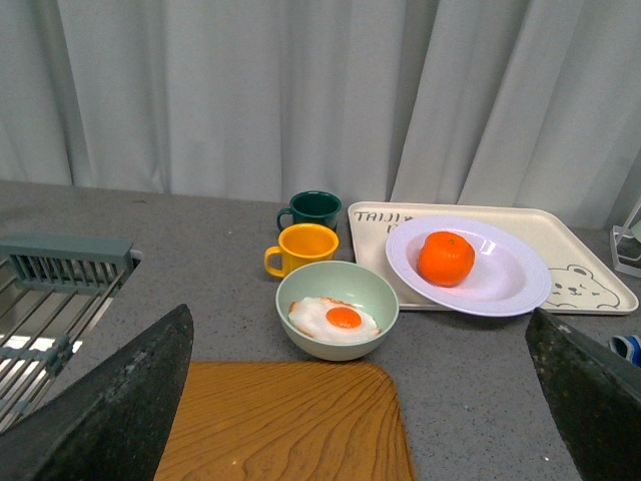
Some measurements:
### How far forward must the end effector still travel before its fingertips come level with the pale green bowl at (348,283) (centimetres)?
About 32.7 cm along the axis.

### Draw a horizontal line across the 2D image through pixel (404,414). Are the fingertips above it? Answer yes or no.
Yes.

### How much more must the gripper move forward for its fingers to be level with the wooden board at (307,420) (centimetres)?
15.5 cm from the fingertips.

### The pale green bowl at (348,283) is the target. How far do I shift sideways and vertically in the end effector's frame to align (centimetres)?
It's 2.5 cm to the right and 22.0 cm down in the gripper's frame.

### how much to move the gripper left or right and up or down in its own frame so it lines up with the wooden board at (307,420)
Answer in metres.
To line the gripper up with the wooden board at (307,420) in its own frame, it should move 0.021 m to the left and 0.251 m down.

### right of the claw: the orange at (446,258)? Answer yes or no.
Yes

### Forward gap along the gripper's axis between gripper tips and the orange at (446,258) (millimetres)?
365 mm forward.

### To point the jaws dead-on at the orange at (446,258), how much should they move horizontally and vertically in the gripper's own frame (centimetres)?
The sideways and vertical offset from the gripper's axis to the orange at (446,258) is 15.5 cm to the right and 20.7 cm down.

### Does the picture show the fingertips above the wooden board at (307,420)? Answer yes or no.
Yes.

